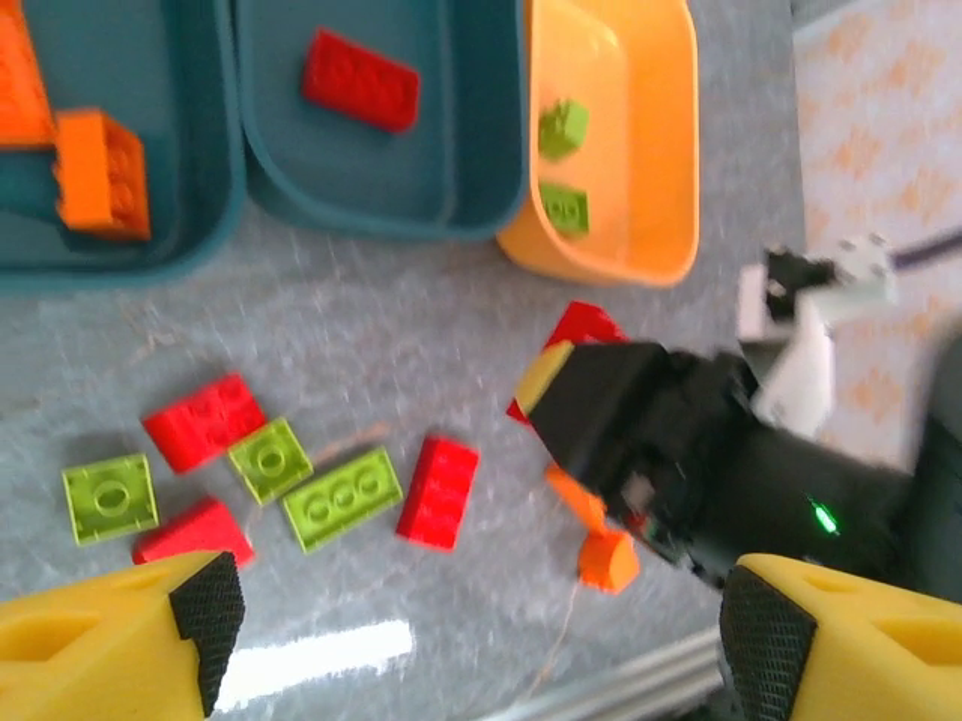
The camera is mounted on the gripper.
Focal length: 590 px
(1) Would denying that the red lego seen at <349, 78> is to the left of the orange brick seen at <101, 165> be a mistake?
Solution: no
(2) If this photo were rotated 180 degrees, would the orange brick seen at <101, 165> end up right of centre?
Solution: yes
